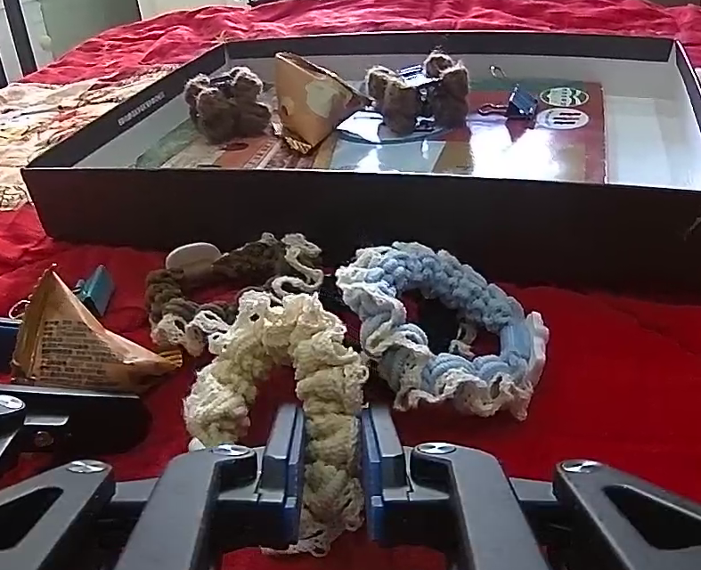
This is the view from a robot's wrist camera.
<question>Which of pixel (573,36) and pixel (670,175) is the camera farther from?</question>
<answer>pixel (573,36)</answer>
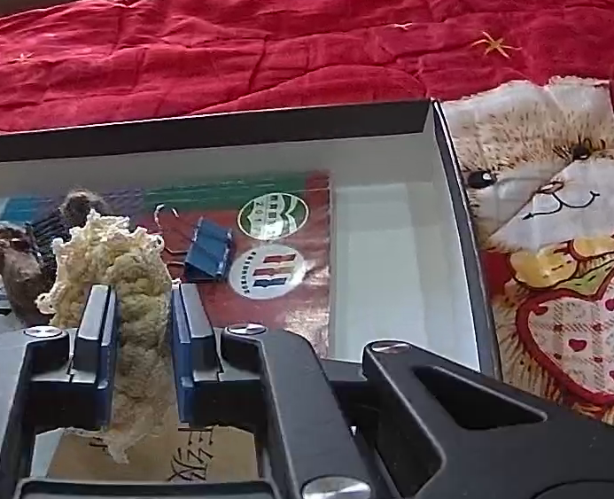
<question>Which of pixel (499,74) and pixel (209,365) is the camera farther from?</question>
<answer>pixel (499,74)</answer>
